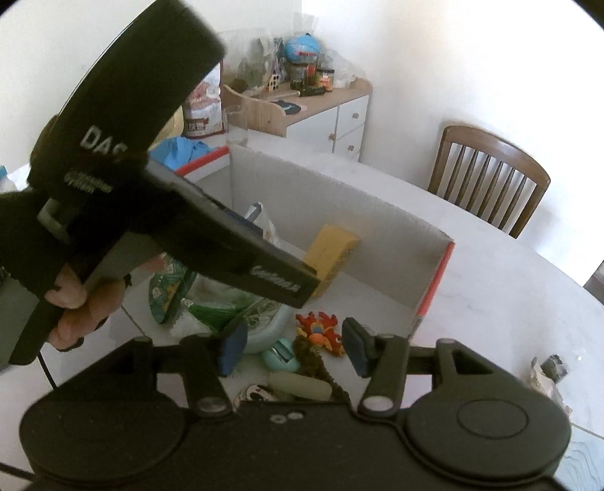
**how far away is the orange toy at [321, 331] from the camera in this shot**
approximately 26.5 centimetres

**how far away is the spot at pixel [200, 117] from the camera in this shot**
approximately 54.9 centimetres

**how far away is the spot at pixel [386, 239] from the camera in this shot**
approximately 27.5 centimetres

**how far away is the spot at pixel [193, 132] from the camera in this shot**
approximately 56.9 centimetres

